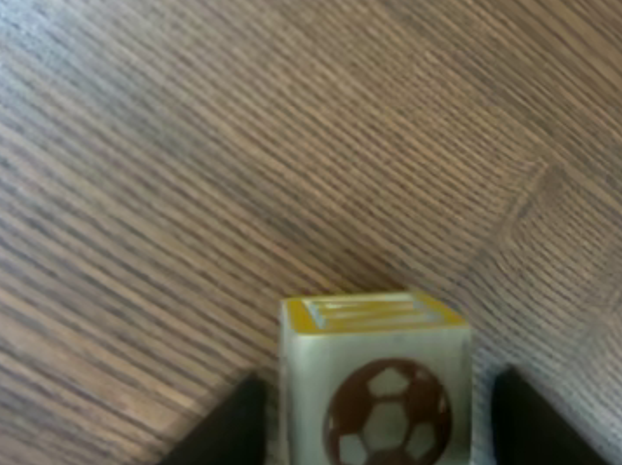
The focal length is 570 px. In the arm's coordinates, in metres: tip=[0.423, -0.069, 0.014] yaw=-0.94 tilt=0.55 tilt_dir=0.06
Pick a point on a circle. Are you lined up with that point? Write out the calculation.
Circle: at (387, 420)
Going straight down, the gripper lands at: (380, 398)
Gap right in the picture ≈ 0.000 m
Gap up in the picture ≈ -0.001 m
Picture right, in the arm's axes = (cos(yaw), sin(yaw)) = (cos(-0.94), sin(-0.94)) = (0.590, -0.808)
Picture up, in the arm's axes = (-sin(yaw), cos(yaw)) = (0.808, 0.590)
Move = gap right * picture right + gap up * picture up = 0.000 * (0.590, -0.808) + (-0.001) * (0.808, 0.590) = (-0.001, -0.001) m
Target = tip + move = (0.423, -0.069) + (-0.001, -0.001) = (0.422, -0.070) m
Length of the move = sqrt((-0.001)^2 + (-0.001)^2) = 0.001 m
Lined up (within 0.02 m)? 0.001 < 0.02, so yes
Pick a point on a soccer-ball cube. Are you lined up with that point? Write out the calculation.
Soccer-ball cube: at (375, 345)
Going straight down, the gripper lands at: (380, 398)
Gap right in the picture ≈ -0.002 m
Gap up in the picture ≈ 0.010 m
Picture right, in the arm's axes = (cos(yaw), sin(yaw)) = (cos(-0.94), sin(-0.94)) = (0.590, -0.808)
Picture up, in the arm's axes = (-sin(yaw), cos(yaw)) = (0.808, 0.590)
Move = gap right * picture right + gap up * picture up = -0.002 * (0.590, -0.808) + 0.010 * (0.808, 0.590) = (0.007, 0.008) m
Target = tip + move = (0.423, -0.069) + (0.007, 0.008) = (0.430, -0.061) m
Length of the move = sqrt(0.007^2 + 0.008^2) = 0.011 m
Lined up (within 0.02 m)? 0.011 < 0.02, so yes
